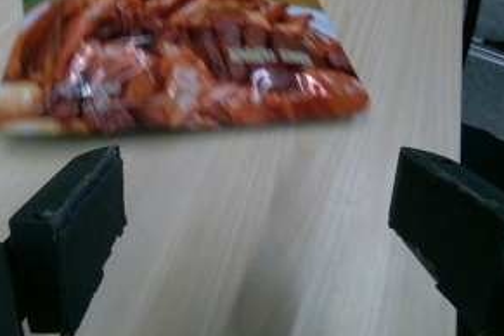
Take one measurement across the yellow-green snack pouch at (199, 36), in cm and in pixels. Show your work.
Physical span ≈ 15.4 cm
Endpoints: (19, 36), (335, 36)
Span in the image = 335 − 19 = 316 px
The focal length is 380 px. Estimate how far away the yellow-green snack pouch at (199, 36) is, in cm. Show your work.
Depth = focal length × physical span / span in the image = 380 × 15.4 / 316 = 18.5 cm
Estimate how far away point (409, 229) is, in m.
0.090
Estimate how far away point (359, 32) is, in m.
0.212
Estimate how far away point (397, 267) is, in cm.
14.4
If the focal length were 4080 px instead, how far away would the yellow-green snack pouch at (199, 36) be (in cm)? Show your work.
Depth = focal length × physical span / span in the image = 4080 × 15.4 / 316 = 198.8 cm
